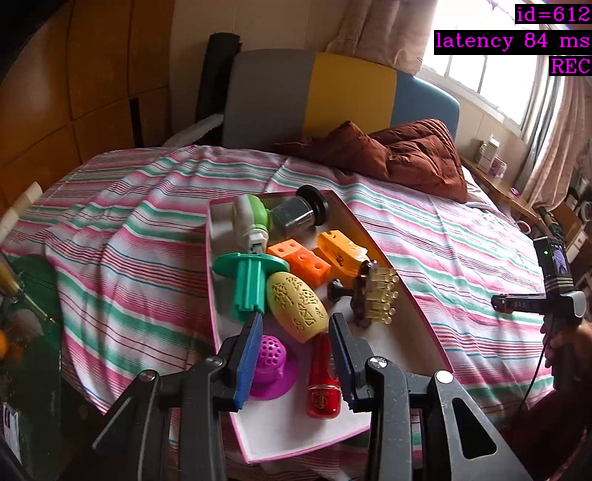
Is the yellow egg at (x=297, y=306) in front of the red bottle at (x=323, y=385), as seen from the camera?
No.
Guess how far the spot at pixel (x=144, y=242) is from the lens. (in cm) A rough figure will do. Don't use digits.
Twenty-six centimetres.
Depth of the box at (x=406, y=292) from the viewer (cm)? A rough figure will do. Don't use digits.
Twenty-one centimetres.
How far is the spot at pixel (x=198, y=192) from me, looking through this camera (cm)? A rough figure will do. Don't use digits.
Thirty-five centimetres.
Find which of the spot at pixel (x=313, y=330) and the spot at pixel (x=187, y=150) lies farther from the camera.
The spot at pixel (x=187, y=150).
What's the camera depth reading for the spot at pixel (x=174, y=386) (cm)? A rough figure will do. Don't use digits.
Six centimetres.
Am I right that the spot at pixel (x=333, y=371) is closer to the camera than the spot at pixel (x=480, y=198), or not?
Yes.
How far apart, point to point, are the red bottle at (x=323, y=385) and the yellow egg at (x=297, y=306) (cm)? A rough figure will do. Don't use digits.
Seven centimetres.
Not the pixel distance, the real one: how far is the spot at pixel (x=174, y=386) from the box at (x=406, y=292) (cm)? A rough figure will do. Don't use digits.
Twenty-two centimetres.
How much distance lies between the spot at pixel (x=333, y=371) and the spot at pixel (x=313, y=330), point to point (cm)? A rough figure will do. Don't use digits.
Four centimetres.
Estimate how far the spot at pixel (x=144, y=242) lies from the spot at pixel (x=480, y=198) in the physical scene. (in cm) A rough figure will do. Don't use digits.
Eighty-eight centimetres.
